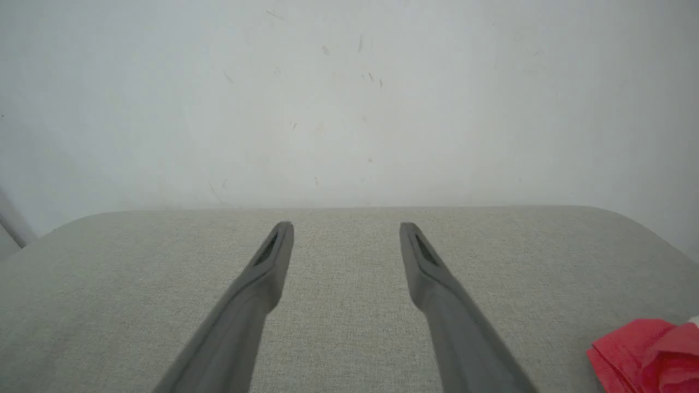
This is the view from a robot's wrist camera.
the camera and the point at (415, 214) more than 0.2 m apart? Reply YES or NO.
YES

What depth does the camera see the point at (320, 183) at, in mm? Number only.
623

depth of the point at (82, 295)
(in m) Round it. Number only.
0.31

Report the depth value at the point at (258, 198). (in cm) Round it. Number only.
66

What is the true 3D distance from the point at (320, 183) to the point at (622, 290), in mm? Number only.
516

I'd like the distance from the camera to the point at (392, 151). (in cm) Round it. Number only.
57

